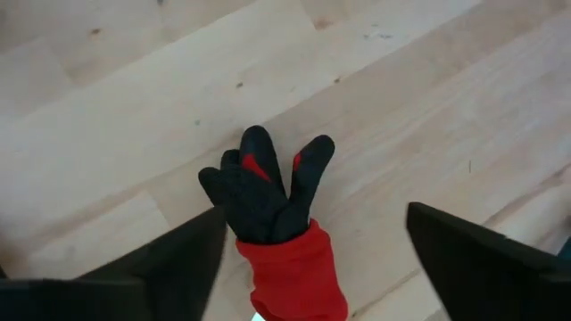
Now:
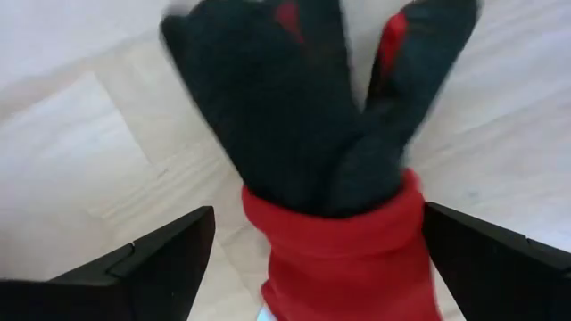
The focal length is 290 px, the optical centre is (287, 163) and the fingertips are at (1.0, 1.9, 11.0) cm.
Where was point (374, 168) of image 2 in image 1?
[295, 218]
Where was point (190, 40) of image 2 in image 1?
[214, 182]
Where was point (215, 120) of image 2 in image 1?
[223, 211]
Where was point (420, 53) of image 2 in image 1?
[307, 169]
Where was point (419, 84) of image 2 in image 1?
[310, 181]
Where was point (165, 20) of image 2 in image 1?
[200, 172]
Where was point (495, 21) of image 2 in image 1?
[345, 148]
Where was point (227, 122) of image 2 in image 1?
[229, 211]
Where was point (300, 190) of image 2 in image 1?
[261, 235]
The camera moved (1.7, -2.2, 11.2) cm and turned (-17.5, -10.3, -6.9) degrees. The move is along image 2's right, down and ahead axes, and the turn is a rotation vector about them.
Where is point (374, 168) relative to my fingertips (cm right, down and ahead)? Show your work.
Same point in image 1: (295, 218)
Lens distortion: small
Corrected for the turn = (295, 218) rotated by (17.5, 10.3, 6.9) degrees = (346, 133)
Disparity in y = 133 - 168 = -35 px
Pixels from centre = 133 - 163 = -30 px
Depth = (focal length * move down - pixels from centre * move ahead) / disparity = (290 * (-2.2) - (-30) * 11.2) / (-35) = (-638 - (-336)) / (-35) = -302 / (-35) = 8.6 cm
Right of the camera = (x - centre x) * depth / focal length = (374 - 287) * 8.6 / 290 = 2.6 cm
Down from the camera = (y - centre y) * depth / focal length = (168 - 163) * 8.6 / 290 = 0.1 cm
Offset = (right, down, depth) - fingertips = (2.6, 0.1, 8.6) - (1.0, 1.9, 11.0) = (1.6, -1.8, -2.4) cm
Would closing now pinch that exact spot? no
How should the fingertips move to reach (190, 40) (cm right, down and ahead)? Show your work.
Same point in image 1: (214, 182)
Lens distortion: small
Corrected for the turn = (214, 182) rotated by (17.5, 10.3, 6.9) degrees = (270, 87)
Disparity in x = 270 - 190 = 80 px
Pixels from centre = 270 - 287 = -17 px
Depth = (focal length * move right - pixels from centre * move ahead) / disparity = (290 * 1.7 - (-17) * 11.2) / 80 = (493 - (-190.4)) / 80 = 683.4 / 80 = 8.5 cm
Right of the camera = (x - centre x) * depth / focal length = (190 - 287) * 8.5 / 290 = -2.8 cm
Down from the camera = (y - centre y) * depth / focal length = (40 - 163) * 8.5 / 290 = -3.6 cm
Offset = (right, down, depth) - fingertips = (-2.8, -3.6, 8.5) - (1.0, 1.9, 11.0) = (-3.8, -5.5, -2.5) cm
Would closing now pinch that exact spot? no
